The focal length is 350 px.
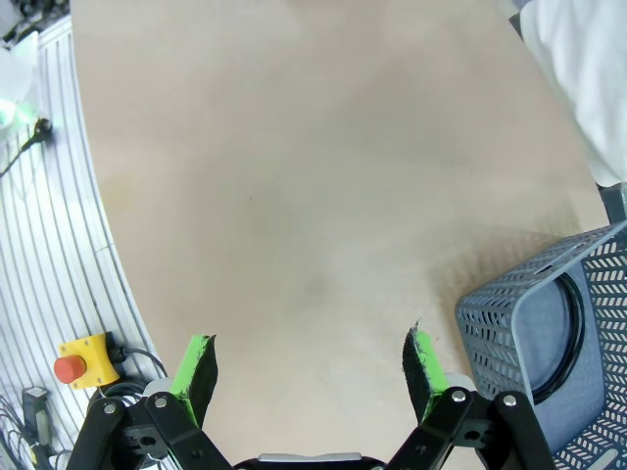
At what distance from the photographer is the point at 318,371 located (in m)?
0.345

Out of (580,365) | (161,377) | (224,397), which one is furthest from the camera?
(161,377)

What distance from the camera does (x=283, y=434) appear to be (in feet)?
1.106

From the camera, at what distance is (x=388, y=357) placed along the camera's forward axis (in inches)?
13.77

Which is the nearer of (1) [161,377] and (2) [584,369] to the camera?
(2) [584,369]

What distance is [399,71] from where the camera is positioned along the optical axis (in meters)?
0.376

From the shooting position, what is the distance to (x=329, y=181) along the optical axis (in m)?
0.360

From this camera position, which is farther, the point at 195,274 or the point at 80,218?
the point at 80,218

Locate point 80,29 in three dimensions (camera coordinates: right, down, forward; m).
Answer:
(-0.332, -0.304, 0.358)

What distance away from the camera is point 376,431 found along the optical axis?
0.343 metres

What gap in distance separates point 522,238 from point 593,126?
20.0cm

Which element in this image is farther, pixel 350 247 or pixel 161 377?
pixel 161 377

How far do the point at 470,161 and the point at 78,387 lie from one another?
1.985ft

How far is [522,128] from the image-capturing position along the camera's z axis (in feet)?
1.250

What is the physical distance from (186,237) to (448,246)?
27.5 cm

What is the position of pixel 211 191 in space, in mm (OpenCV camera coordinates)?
(-106, -53, 352)

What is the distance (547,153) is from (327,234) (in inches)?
12.20

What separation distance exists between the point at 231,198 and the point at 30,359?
491mm

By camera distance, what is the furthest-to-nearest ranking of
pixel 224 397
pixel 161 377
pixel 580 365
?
pixel 161 377
pixel 580 365
pixel 224 397

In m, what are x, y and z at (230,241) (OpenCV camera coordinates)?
(-0.084, -0.002, 0.350)

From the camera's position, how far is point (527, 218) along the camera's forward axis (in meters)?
0.371

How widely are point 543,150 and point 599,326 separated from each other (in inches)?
9.90

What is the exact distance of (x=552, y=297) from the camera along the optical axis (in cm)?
36.3
